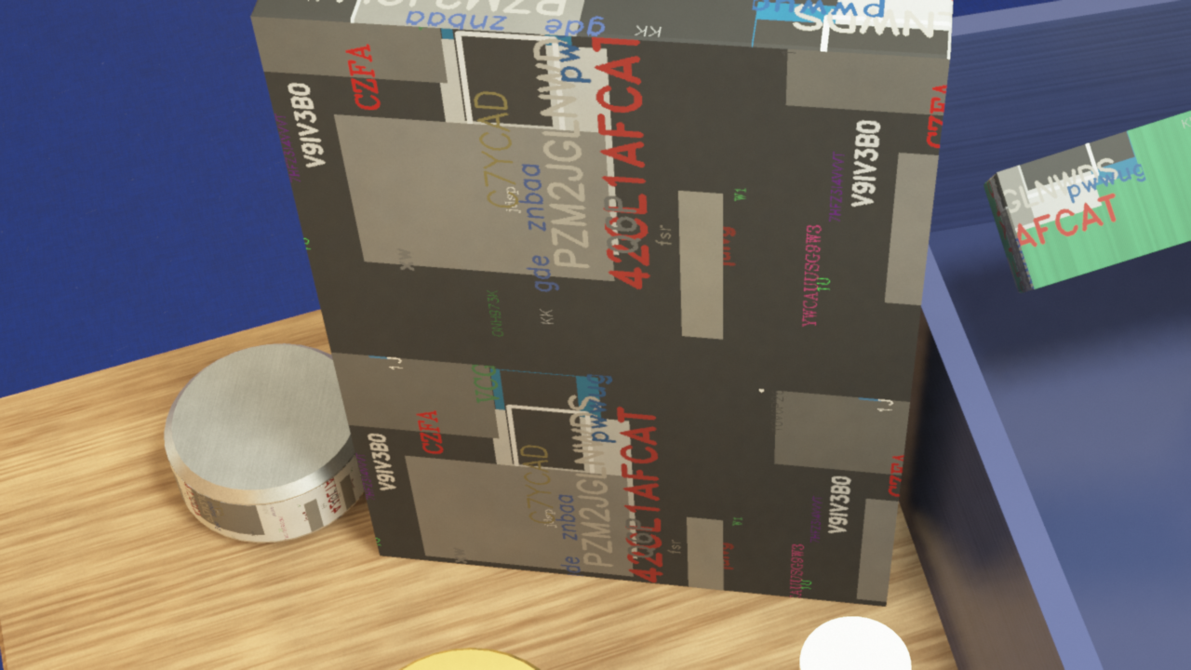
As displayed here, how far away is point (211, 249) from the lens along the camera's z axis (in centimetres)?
222.1

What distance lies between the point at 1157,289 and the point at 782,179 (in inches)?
12.98

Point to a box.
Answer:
(622, 274)

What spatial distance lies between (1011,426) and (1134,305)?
0.300 ft

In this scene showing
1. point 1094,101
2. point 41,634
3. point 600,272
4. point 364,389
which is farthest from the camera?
point 1094,101

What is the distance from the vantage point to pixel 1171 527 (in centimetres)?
76.4

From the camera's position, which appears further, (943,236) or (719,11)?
(943,236)

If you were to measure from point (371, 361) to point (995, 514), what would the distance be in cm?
22.5

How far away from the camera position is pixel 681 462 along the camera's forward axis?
69.9 cm

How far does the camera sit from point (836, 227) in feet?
1.950

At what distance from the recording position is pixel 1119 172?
0.707 m

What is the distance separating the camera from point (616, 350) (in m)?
0.656

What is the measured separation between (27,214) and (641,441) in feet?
5.708

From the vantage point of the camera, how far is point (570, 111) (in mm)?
574

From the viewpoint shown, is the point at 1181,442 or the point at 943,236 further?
the point at 943,236

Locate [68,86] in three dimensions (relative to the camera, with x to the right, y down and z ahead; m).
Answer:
(-0.673, -0.318, 2.427)

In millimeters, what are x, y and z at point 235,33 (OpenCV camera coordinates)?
(-469, -393, 2479)

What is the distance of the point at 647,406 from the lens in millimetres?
676
